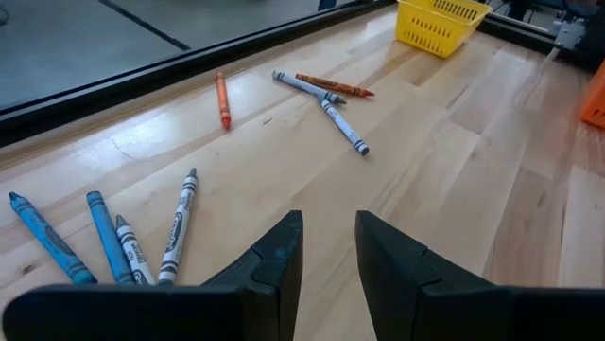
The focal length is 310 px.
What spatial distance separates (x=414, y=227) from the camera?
224 mm

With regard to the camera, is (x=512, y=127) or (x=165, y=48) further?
(x=165, y=48)

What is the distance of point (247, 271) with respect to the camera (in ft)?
0.21

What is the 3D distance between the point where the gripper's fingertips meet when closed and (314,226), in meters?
0.10

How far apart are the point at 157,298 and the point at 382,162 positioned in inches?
9.99

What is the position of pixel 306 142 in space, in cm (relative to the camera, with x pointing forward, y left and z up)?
(27.7, -0.2, 2.7)

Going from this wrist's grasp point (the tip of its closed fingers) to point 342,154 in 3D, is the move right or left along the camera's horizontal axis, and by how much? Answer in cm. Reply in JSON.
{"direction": "right", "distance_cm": 2.4}

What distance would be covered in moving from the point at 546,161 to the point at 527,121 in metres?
0.08

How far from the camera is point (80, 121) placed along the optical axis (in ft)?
0.84

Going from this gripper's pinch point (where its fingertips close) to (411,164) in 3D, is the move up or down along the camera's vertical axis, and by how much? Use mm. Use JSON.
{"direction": "up", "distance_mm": 27}

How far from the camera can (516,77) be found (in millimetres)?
457

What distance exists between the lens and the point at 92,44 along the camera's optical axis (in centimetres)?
202.1

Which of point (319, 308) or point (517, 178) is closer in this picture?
point (319, 308)

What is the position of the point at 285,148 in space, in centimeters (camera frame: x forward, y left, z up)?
(26.7, 1.7, 2.2)

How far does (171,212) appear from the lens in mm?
204

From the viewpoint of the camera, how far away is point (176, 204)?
0.688 feet

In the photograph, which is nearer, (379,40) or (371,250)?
(371,250)

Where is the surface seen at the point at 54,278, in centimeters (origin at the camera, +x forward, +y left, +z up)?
(16.3, 13.5, -5.7)

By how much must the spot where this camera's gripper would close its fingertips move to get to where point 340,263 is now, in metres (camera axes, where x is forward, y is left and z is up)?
(0.086, -0.013, -0.039)

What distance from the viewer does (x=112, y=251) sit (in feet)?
0.57

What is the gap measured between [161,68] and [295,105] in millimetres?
137

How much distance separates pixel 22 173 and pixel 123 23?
268.9 centimetres

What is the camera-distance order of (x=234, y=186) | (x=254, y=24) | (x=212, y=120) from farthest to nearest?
(x=254, y=24), (x=212, y=120), (x=234, y=186)

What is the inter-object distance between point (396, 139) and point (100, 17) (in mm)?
2875

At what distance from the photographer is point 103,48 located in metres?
2.01

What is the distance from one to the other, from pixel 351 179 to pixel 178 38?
245.1 cm

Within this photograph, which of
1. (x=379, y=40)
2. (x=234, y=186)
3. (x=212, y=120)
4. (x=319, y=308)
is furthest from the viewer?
(x=379, y=40)
